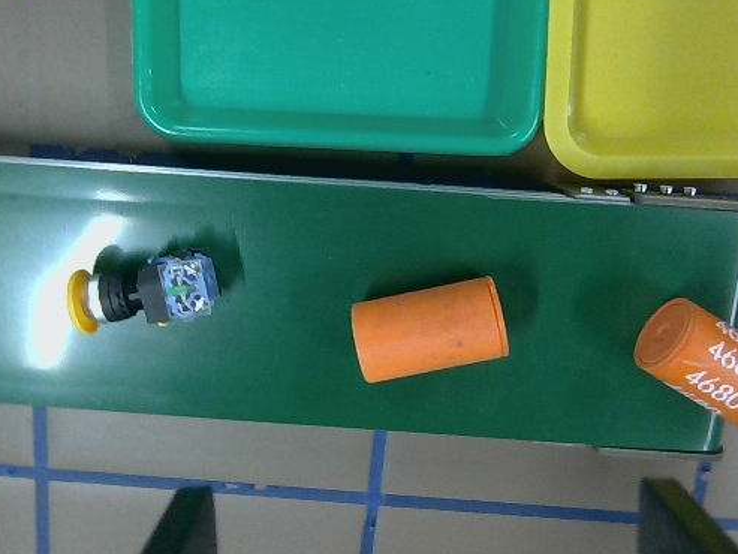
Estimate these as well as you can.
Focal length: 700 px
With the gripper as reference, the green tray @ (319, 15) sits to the left.
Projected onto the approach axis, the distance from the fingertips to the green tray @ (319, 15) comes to 30cm.
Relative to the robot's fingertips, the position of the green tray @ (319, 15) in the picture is higher.
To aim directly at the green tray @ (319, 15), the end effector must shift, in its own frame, up.
